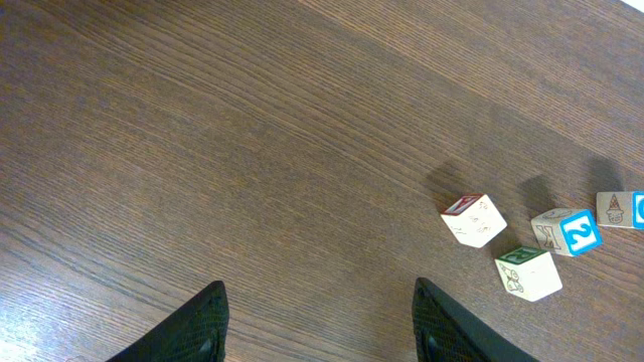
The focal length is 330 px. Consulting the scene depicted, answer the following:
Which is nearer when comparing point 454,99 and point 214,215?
point 214,215

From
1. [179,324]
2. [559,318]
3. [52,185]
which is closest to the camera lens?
[179,324]

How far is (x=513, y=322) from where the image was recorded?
0.919 ft

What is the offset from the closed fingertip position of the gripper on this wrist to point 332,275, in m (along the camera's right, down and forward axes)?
(0.009, 0.042, 0.169)

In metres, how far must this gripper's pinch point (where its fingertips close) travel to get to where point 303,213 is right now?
0.170

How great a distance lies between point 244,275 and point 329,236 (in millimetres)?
74

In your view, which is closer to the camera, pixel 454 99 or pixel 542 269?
pixel 542 269

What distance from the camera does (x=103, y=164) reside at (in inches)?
9.79

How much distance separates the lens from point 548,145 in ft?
0.964

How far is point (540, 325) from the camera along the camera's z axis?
28.3 centimetres

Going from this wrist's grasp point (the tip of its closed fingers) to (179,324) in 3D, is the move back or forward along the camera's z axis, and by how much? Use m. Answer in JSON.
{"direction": "back", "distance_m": 0.028}

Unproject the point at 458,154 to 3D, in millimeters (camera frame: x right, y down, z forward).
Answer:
(118, -24, 283)

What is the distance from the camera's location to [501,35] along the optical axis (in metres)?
0.295

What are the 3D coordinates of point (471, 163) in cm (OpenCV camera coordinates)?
(13.0, -1.6, 28.4)

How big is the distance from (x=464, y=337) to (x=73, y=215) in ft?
0.923

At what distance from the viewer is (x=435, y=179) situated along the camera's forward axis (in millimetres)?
279

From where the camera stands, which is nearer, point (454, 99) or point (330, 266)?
point (330, 266)

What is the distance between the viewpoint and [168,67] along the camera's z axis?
0.848ft

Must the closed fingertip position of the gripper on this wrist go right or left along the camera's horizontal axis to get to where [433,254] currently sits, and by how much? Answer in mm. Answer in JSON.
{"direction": "right", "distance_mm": 94}

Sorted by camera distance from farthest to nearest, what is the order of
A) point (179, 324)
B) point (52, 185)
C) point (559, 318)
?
point (559, 318), point (52, 185), point (179, 324)

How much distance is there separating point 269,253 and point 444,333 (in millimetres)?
202

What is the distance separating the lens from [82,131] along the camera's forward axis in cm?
24.8

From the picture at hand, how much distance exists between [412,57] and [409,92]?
3.1cm

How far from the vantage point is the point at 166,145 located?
0.255m

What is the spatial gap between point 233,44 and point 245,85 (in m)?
0.035

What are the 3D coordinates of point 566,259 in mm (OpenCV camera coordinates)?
(218, 70, 289)

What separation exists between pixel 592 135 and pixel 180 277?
381 millimetres
